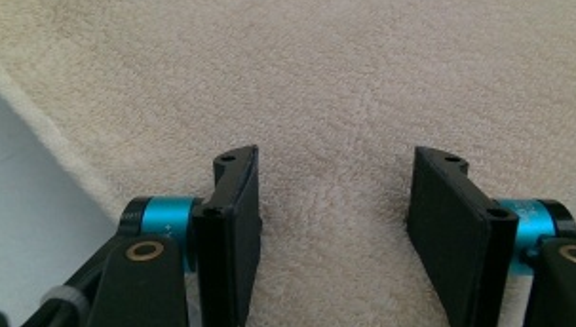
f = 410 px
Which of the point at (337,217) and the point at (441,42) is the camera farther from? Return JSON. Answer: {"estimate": "point at (441,42)"}
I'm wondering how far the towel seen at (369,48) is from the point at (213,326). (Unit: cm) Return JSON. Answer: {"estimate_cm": 10}
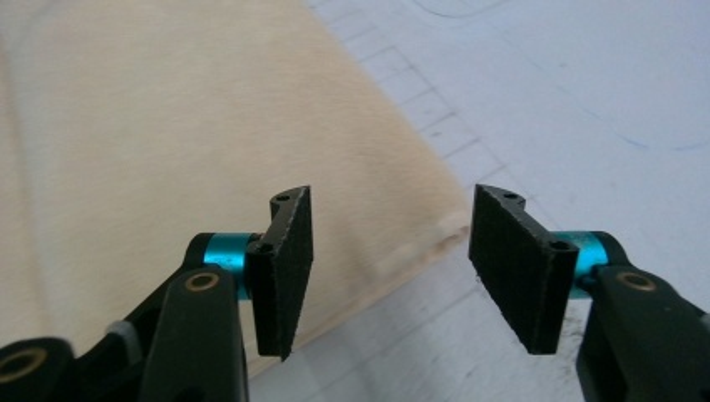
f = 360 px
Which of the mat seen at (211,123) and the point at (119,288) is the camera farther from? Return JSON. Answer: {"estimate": "mat seen at (211,123)"}
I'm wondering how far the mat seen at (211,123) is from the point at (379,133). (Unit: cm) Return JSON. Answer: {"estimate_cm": 9}
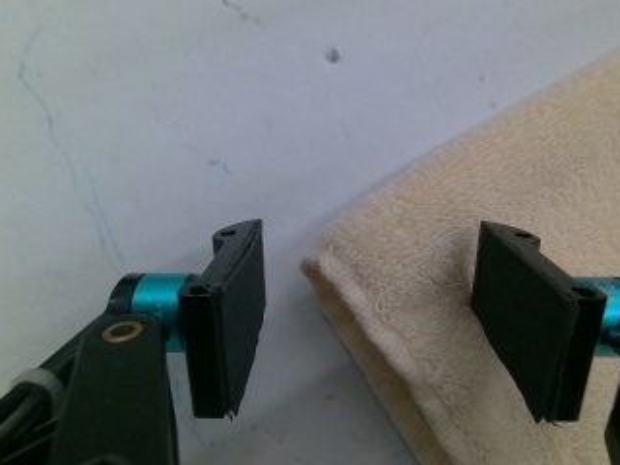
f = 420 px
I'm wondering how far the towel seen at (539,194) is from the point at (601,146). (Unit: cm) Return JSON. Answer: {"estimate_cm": 4}
